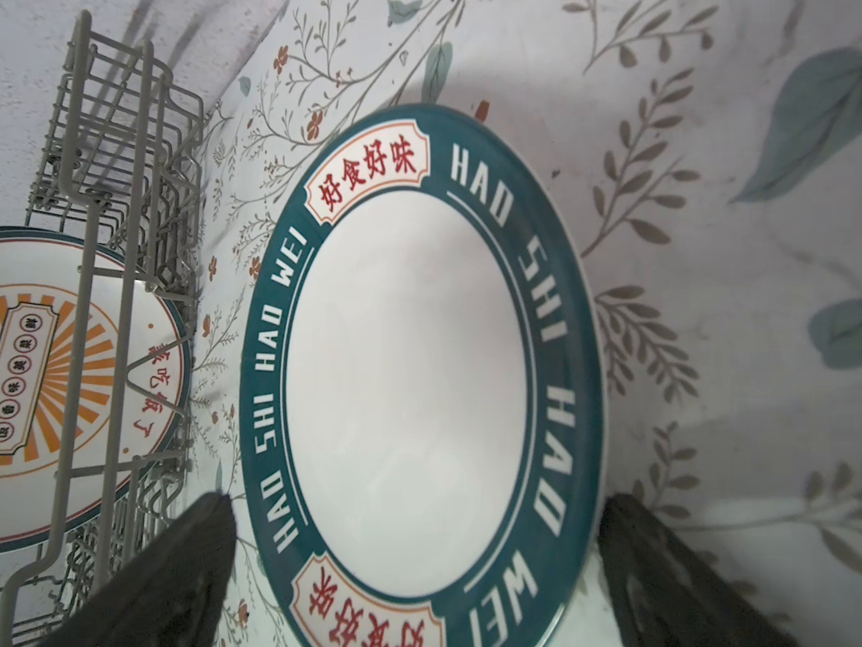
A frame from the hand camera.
<question>fingertips to the round teal-rimmed white plate at (424, 398), forward component along the tool axis only? Answer in centimeters.</question>
<answer>5.1cm.</answer>
<question>Within 3cm, is the end effector aimed at the round teal-rimmed white plate at (424, 398)?</question>
<answer>Yes.</answer>
